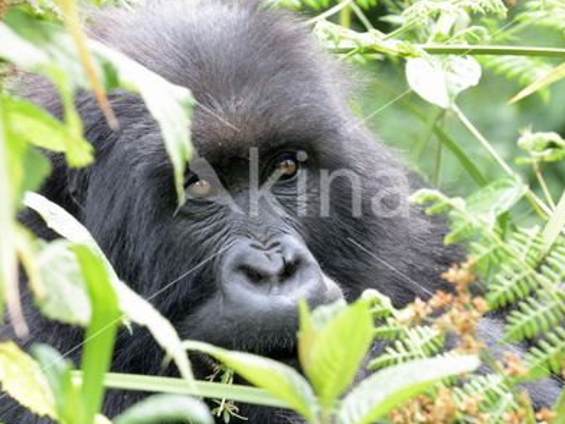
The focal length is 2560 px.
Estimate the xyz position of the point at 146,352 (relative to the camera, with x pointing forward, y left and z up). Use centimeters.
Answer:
(549, 29, -30)

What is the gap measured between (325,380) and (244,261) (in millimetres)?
2494

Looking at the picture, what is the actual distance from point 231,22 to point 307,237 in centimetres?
57

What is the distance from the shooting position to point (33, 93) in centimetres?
586

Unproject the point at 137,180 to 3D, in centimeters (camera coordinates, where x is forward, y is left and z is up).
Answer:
(550, 31, 7)

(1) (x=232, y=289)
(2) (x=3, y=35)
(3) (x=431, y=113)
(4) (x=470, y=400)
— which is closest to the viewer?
(2) (x=3, y=35)

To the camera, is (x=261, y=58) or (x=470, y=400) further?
(x=261, y=58)

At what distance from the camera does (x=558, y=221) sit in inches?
176

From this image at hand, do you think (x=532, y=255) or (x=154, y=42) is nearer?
(x=532, y=255)

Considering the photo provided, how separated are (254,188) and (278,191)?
2.7 inches

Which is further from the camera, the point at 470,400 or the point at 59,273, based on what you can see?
the point at 470,400

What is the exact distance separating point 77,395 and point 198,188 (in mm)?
3032

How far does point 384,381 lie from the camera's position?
2648 mm

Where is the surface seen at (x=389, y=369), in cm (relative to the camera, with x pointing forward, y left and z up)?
(272, -11, -17)

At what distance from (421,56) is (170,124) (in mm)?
2831

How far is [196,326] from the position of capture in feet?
17.0

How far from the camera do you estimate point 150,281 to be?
5.53 m

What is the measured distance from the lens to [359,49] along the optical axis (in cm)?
564

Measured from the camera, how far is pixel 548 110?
12.5m

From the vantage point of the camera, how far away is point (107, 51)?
2544 mm

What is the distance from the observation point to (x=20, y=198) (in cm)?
249

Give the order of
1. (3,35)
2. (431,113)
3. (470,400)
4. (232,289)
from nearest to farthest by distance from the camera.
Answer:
(3,35) < (470,400) < (232,289) < (431,113)

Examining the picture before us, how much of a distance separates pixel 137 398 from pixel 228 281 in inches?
22.0
